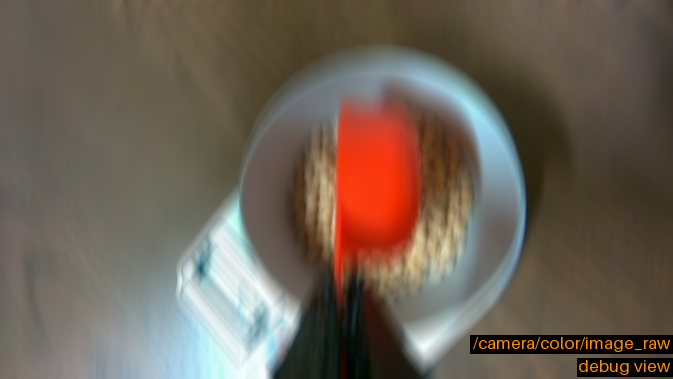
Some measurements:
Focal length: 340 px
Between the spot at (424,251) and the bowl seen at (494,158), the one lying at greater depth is the spot at (424,251).
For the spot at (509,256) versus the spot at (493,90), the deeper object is the spot at (493,90).
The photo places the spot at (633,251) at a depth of 0.19 meters.
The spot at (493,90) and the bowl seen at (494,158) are 0.10 meters apart.
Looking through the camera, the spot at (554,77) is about 0.21 meters away.
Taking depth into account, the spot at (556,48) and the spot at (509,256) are 0.15 meters apart.
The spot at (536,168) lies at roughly 0.20 meters from the camera.
